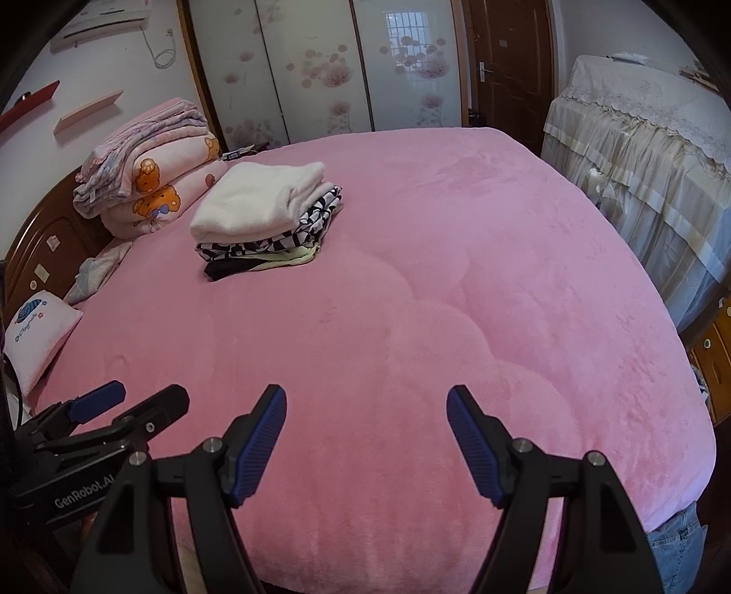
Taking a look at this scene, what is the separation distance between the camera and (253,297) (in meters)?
0.50

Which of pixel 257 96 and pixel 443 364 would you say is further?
pixel 257 96

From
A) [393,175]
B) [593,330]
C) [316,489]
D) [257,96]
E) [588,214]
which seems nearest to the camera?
[316,489]

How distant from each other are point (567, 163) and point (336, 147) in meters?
1.31

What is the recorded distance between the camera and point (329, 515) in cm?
25.2

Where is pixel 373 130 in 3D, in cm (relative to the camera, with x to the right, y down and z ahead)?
(4.8, -142.1, 182.5)

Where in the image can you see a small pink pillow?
[41,339]

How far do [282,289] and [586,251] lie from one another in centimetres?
62.1

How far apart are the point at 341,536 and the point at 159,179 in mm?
1297

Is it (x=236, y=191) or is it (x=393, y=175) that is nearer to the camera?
(x=236, y=191)

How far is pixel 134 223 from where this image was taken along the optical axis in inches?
36.32

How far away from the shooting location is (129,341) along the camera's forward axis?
47.1 cm

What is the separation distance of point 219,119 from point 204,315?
7.579 feet

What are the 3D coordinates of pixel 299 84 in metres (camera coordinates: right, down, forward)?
(-0.504, -1.740, 1.538)

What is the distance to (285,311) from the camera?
1.518 ft

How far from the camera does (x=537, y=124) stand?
1.92 m

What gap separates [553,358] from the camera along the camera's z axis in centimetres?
31.4

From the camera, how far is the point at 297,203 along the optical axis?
54.3 cm
